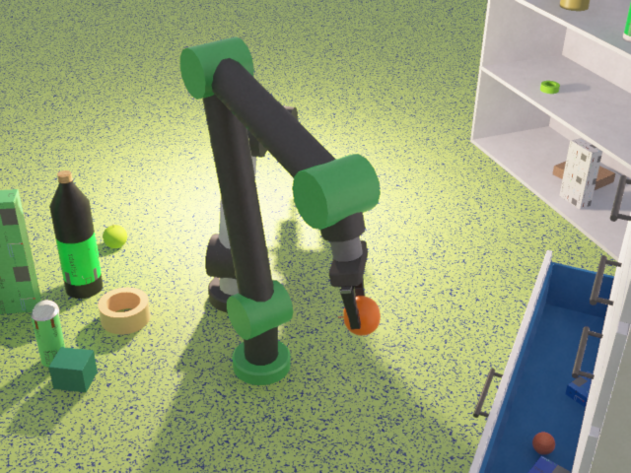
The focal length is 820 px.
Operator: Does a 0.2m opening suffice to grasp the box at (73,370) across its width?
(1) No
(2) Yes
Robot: 2
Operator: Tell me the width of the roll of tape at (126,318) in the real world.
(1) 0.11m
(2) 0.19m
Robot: 1
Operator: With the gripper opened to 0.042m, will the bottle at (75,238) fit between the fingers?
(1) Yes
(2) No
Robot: 2
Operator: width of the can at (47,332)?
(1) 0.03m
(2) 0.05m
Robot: 2
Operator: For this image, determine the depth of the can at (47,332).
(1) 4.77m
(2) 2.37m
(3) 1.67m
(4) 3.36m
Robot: 3
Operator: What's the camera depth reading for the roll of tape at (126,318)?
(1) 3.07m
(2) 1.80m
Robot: 2
